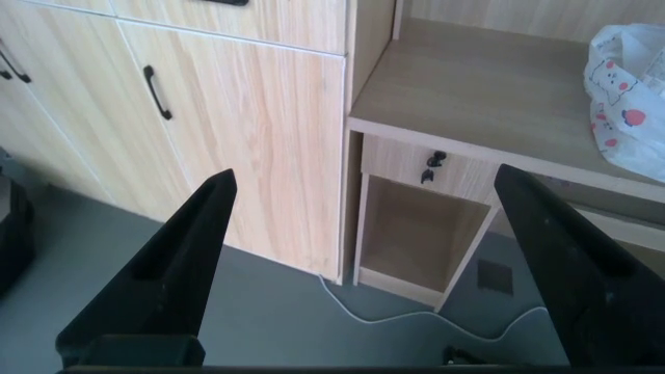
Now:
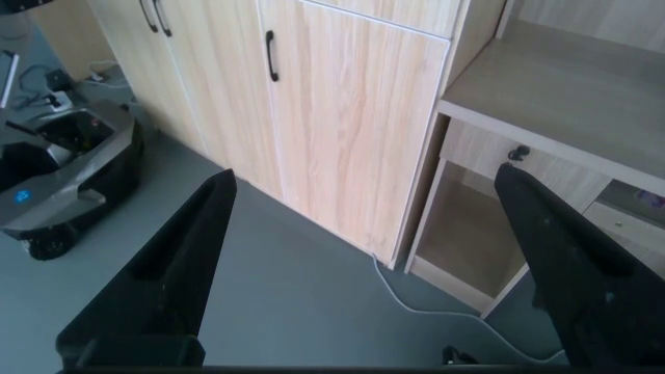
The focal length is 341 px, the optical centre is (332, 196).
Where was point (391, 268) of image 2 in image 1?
[339, 284]
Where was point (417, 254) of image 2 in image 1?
[361, 265]
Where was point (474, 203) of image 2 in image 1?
[407, 199]
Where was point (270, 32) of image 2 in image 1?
[148, 67]
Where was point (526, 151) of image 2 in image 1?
[442, 156]
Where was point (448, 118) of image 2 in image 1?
[361, 135]
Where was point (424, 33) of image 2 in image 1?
[316, 52]
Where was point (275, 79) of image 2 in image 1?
[168, 117]
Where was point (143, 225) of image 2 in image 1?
[49, 303]
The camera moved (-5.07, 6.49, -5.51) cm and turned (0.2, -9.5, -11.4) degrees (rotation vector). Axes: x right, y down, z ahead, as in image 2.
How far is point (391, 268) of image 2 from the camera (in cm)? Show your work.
Same point in image 1: (339, 284)
Lens distortion: small
Without the rotation = (339, 284) rotated by (-0.2, 9.5, 11.4) degrees = (378, 292)
Disparity in y = 292 - 268 = 24 px
Pixels from centre = 292 - 196 = 96 px
Depth = (focal length * move down - pixels from centre * move ahead) / disparity = (341 * 6.49 - 96 * (-5.51)) / 24 = (2213.09 - (-528.96)) / 24 = 2742.05 / 24 = 114.3 cm
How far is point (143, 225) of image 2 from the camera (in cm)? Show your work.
Same point in image 1: (49, 303)
Lens distortion: small
Without the rotation = (49, 303) rotated by (-0.2, 9.5, 11.4) degrees = (120, 246)
Disparity in x = 120 - 143 = -23 px
Pixels from centre = 120 - 332 = -212 px
Depth = (focal length * move right - pixels from centre * move ahead) / disparity = (341 * (-5.07) - (-212) * (-5.51)) / (-23) = (-1728.87 - 1168.12) / (-23) = -2896.99 / (-23) = 126.0 cm
